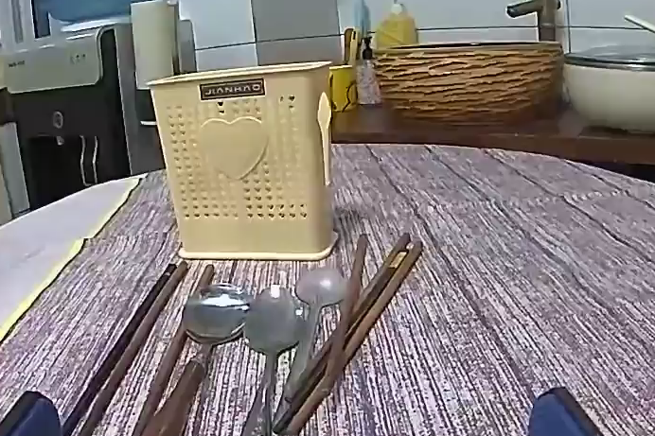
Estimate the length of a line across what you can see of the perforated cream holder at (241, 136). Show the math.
True size ≈ 13.6 cm
Opposite edges: (166, 165), (329, 161)
Size in pixels = √((329 − 166)² + (165 − 161)²) = 163 px
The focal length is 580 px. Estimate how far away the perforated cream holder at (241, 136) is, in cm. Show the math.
Depth = focal length × true size ÷ size in pixels = 580 × 13.6 ÷ 163 = 48.4 cm
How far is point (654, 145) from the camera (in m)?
0.790
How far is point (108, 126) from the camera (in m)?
1.042
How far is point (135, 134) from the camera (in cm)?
108.8
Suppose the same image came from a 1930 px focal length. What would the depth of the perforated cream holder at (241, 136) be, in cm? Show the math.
Depth = focal length × true size ÷ size in pixels = 1930 × 13.6 ÷ 163 = 161.0 cm
